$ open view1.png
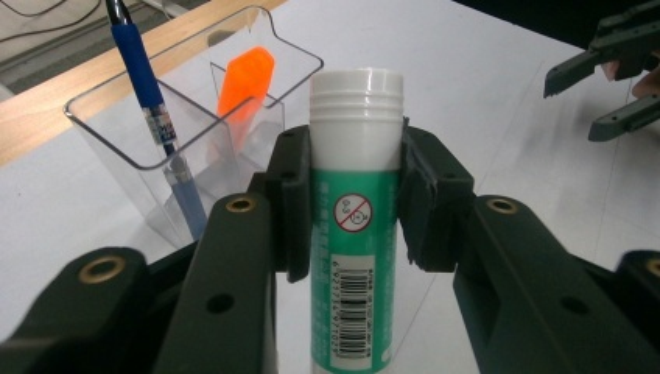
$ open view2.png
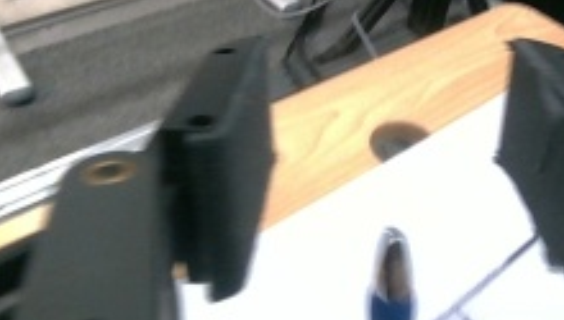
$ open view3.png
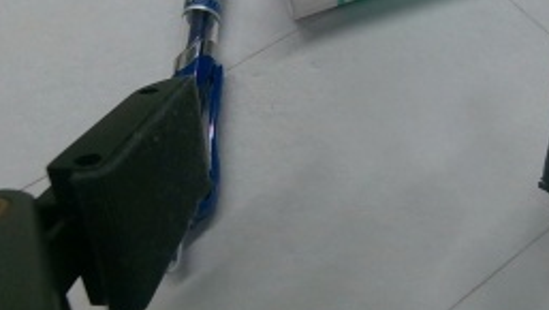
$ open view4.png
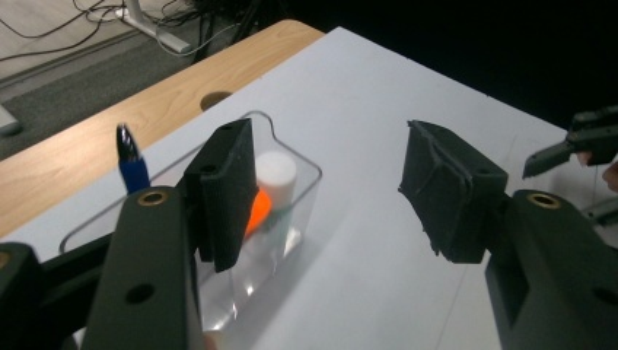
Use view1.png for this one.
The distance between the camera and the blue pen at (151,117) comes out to 175 mm.
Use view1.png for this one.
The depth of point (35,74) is 1232 mm.
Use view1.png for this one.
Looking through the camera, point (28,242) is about 216 mm away.
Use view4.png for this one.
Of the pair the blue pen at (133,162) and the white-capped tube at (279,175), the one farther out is the white-capped tube.
